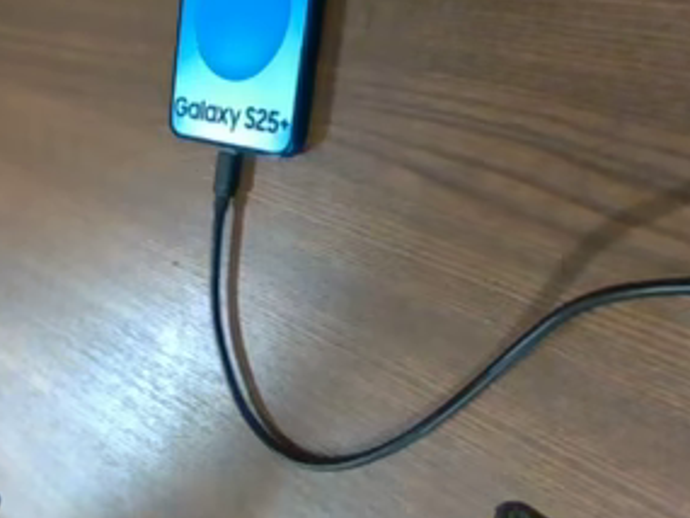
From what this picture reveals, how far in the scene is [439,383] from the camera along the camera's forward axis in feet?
0.940

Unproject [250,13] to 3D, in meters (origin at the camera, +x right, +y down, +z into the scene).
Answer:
(-0.039, -0.099, 0.312)

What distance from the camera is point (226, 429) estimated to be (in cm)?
35.2

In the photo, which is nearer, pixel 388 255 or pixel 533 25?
pixel 533 25

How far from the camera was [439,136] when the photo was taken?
27.8 centimetres

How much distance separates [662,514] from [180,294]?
0.704 ft

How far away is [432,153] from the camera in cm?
28.1

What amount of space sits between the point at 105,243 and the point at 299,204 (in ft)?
0.427

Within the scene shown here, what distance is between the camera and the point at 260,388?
338mm

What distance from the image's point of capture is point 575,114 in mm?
251

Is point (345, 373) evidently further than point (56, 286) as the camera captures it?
No

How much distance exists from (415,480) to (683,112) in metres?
0.155

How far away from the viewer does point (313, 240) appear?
31.4 cm

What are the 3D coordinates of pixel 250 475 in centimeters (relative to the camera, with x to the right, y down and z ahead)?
(-4.2, 9.5, 34.5)

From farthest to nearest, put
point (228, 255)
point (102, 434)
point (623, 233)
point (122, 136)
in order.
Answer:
point (102, 434) → point (122, 136) → point (228, 255) → point (623, 233)

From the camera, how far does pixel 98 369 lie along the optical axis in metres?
0.406

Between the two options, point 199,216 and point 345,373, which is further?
point 199,216

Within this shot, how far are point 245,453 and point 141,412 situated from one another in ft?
0.234

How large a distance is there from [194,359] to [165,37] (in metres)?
0.150

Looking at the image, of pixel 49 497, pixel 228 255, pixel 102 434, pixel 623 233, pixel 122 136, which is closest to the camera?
pixel 623 233

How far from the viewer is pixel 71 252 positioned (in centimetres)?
41.1

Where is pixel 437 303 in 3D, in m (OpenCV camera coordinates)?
(0.031, 0.016, 0.284)
